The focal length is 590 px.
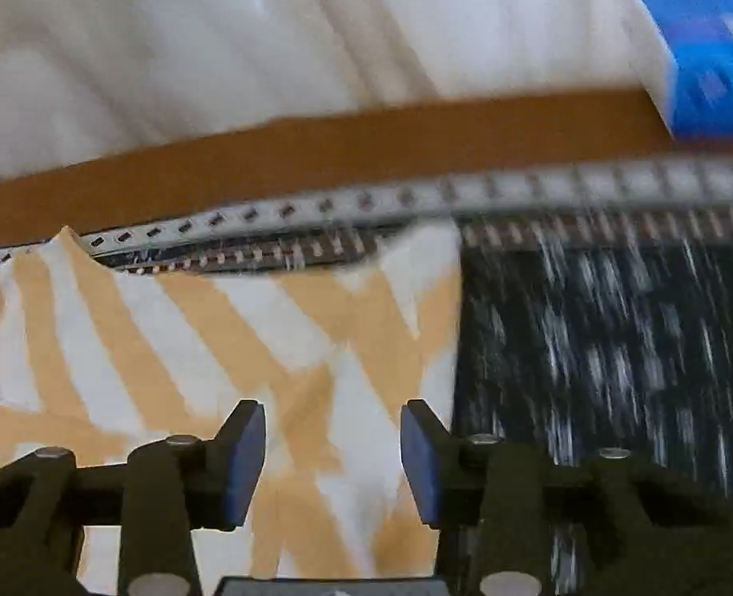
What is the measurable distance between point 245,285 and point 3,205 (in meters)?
0.284

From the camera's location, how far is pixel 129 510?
71 mm

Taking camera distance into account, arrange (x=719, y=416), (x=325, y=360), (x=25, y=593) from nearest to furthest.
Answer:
(x=25, y=593)
(x=719, y=416)
(x=325, y=360)

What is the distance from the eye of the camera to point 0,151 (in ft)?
1.452

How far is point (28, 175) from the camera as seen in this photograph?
17.68 inches

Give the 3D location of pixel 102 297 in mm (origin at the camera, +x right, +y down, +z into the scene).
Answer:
(-147, 1, 312)

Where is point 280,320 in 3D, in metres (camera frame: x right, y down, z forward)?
(-0.039, 0.011, 0.272)

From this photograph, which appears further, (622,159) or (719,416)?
(622,159)

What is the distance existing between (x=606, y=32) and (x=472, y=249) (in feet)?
0.589

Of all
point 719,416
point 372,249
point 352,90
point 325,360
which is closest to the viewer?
point 719,416

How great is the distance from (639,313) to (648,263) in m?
0.027

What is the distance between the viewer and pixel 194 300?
0.962ft

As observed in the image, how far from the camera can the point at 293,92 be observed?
1.256 feet

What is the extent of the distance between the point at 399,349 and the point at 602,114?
18.7 centimetres

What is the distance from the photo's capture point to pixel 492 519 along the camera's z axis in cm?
7.2

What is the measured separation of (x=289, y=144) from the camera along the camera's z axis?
36.6cm

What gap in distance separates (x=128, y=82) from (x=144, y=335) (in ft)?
0.661

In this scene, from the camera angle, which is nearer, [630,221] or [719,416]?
[719,416]

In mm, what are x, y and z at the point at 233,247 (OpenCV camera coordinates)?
(-71, -27, 316)

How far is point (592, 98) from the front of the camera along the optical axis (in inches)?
12.65

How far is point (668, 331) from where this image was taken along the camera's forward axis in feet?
0.741

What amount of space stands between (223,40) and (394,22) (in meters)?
0.110

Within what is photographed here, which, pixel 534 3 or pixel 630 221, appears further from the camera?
pixel 534 3
